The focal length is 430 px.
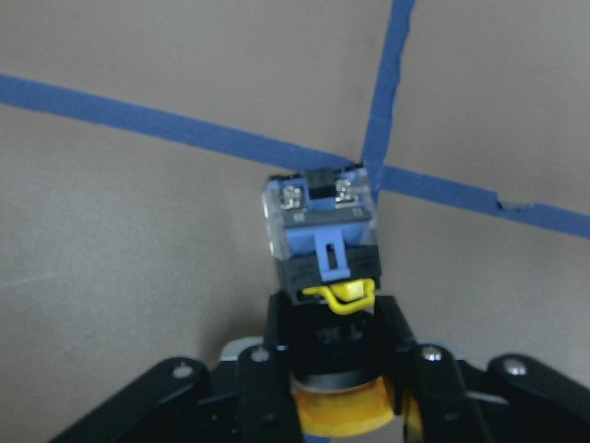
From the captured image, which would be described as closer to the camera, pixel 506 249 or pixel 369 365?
pixel 369 365

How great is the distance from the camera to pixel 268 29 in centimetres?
16.1

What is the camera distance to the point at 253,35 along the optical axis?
16.0cm

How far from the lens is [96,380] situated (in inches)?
5.63

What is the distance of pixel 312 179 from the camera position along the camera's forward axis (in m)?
0.144

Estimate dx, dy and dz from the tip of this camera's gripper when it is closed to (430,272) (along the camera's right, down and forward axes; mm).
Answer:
(38, -18, 6)

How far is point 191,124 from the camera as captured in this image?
154 millimetres

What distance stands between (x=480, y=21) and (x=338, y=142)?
8.0 centimetres

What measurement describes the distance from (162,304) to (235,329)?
2.7 centimetres

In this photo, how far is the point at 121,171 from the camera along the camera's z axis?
0.149 m

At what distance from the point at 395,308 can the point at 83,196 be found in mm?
112

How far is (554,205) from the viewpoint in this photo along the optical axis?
176 mm

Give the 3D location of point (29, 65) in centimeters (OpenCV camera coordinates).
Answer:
(-9.3, -5.3, 14.6)

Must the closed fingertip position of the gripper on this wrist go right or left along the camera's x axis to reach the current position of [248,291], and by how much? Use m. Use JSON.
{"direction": "left", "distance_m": 0.031}

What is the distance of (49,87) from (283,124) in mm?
81

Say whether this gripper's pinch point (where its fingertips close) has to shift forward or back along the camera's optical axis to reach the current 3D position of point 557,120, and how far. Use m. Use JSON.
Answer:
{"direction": "forward", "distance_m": 0.020}

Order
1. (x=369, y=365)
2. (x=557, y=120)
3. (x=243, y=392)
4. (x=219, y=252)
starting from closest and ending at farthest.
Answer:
(x=243, y=392)
(x=369, y=365)
(x=219, y=252)
(x=557, y=120)

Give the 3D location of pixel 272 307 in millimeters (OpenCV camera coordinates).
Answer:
(-10, 28, 138)

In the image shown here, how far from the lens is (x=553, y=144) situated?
17.8 cm

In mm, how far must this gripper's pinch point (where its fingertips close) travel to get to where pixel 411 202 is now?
55

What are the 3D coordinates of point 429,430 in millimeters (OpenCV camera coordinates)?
(23, 39, 79)

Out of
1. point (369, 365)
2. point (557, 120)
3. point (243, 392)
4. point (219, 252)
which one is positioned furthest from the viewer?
point (557, 120)

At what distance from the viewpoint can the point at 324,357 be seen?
0.435ft

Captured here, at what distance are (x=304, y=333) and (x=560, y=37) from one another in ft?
0.535

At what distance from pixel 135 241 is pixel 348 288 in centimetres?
7.4

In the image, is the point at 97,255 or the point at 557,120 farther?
the point at 557,120
